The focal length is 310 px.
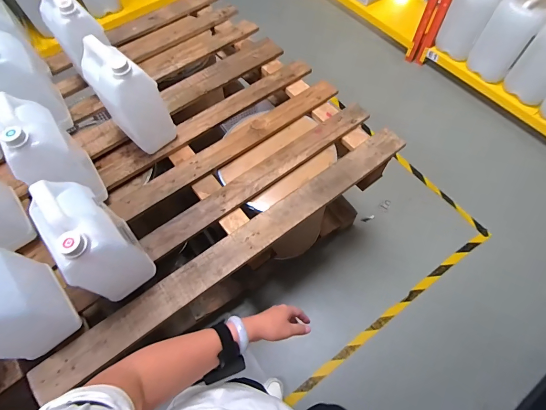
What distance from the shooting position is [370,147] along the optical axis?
0.982 meters

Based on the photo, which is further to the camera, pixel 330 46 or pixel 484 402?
pixel 330 46

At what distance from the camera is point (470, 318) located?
1310mm

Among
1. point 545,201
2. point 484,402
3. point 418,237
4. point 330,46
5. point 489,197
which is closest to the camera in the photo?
point 484,402

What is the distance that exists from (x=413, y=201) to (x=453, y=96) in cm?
98.4

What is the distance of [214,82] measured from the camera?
1157 mm

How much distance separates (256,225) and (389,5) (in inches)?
89.53

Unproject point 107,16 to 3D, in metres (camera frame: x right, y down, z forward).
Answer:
(-1.211, -1.378, 2.284)

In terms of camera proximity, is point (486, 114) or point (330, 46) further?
point (330, 46)

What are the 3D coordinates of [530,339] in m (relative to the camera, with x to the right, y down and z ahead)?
(1.070, 0.558, 1.298)

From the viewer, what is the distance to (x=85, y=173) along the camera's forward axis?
83.3 cm

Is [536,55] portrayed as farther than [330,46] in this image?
No

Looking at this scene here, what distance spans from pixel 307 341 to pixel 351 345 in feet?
0.616

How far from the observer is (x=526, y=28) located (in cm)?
157.9

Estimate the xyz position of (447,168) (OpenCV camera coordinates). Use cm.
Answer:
(129.3, -27.0, 231.2)

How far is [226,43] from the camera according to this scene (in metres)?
1.242

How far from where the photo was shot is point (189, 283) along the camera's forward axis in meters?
0.799

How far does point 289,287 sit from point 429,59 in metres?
1.768

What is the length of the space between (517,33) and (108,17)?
2.596 meters

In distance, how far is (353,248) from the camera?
157.8 cm

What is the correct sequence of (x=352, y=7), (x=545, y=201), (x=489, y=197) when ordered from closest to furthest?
1. (x=545, y=201)
2. (x=489, y=197)
3. (x=352, y=7)

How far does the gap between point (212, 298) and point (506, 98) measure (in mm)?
1955

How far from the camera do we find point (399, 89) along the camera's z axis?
239.1cm
